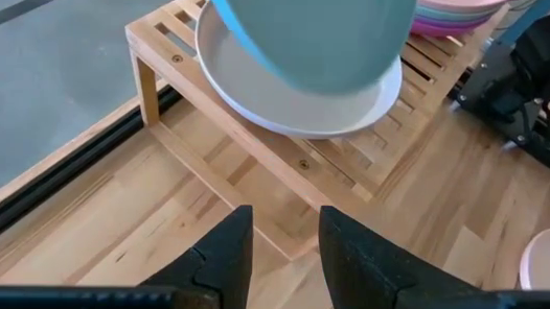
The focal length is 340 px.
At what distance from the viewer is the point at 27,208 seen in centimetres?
35.0

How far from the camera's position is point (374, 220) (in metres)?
0.450

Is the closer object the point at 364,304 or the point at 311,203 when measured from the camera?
the point at 364,304

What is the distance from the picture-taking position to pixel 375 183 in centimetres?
27.4

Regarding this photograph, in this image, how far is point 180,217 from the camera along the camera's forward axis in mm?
391

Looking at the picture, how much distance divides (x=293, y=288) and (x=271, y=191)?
0.120 m

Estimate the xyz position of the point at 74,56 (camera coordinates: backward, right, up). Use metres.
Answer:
(-1.459, -0.888, 0.433)

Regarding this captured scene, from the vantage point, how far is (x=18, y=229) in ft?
1.126

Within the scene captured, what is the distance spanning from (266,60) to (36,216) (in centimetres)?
33.9

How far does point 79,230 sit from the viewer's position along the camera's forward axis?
1.176ft

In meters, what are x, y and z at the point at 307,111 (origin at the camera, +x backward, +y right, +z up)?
(-0.291, 0.028, 0.037)

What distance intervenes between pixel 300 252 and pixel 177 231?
0.475 feet

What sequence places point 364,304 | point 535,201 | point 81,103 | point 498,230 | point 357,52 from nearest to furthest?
1. point 364,304
2. point 357,52
3. point 498,230
4. point 535,201
5. point 81,103

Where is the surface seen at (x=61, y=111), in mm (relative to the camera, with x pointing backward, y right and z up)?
(-1318, -861, 175)

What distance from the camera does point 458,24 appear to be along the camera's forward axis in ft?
1.122

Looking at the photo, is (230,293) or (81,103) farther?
(81,103)

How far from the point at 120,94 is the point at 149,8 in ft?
1.831

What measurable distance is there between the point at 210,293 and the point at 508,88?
0.618 m

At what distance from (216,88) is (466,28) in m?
0.269

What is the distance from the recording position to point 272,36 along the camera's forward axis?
0.568 feet

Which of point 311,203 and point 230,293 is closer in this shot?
point 230,293

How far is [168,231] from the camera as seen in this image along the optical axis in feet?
1.250

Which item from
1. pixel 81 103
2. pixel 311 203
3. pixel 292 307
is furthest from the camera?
pixel 81 103
